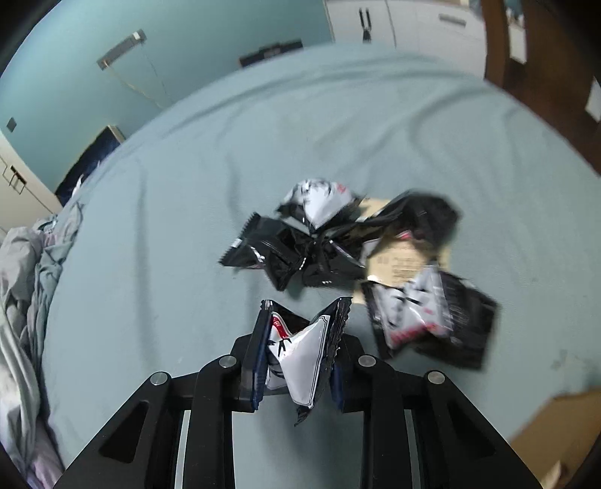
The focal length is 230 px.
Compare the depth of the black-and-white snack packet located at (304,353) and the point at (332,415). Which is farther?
the point at (332,415)

